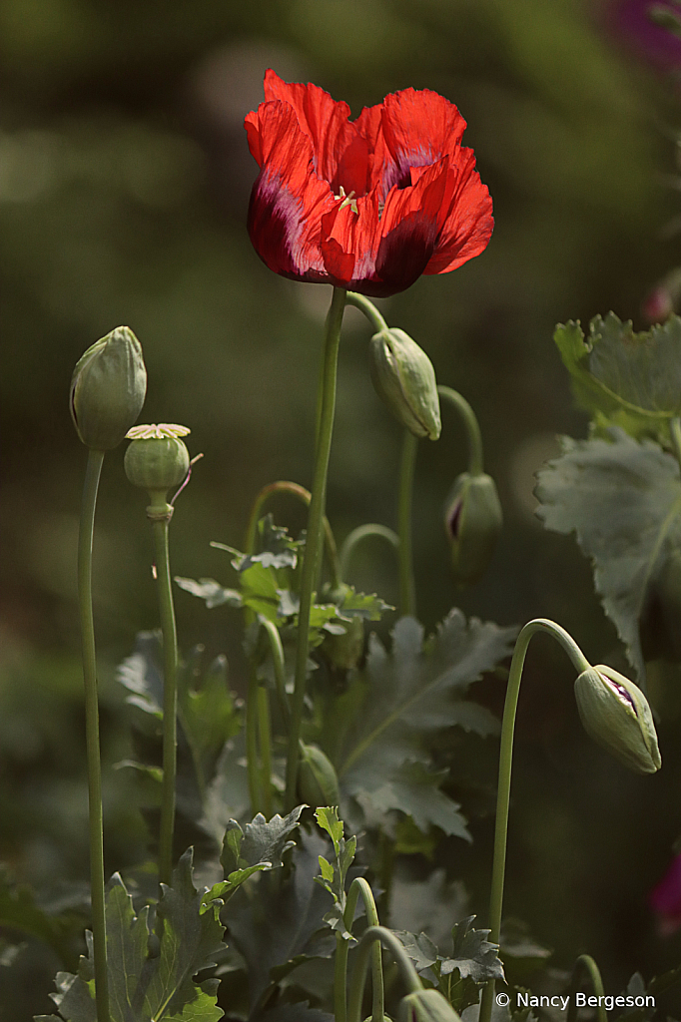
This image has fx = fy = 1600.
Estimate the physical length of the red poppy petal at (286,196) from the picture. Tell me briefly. About 5.8 cm.
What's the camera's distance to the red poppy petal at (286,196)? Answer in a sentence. The camera is 52.5 cm from the red poppy petal at (286,196).
